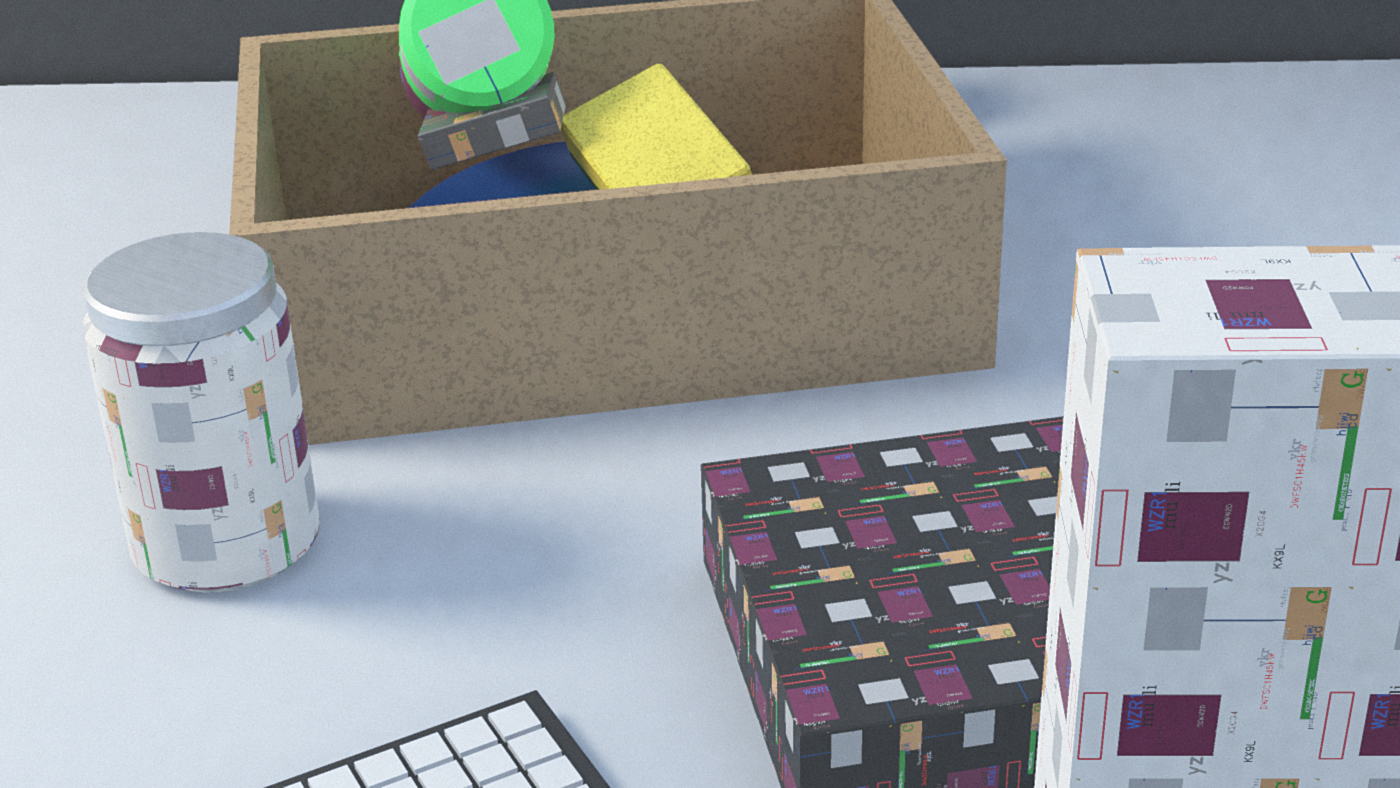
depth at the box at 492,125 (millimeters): 1084
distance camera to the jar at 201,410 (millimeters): 866
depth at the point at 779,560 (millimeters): 838
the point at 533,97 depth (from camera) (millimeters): 1082
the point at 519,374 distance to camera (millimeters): 1025
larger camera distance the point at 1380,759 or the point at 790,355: point at 790,355
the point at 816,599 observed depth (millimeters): 814
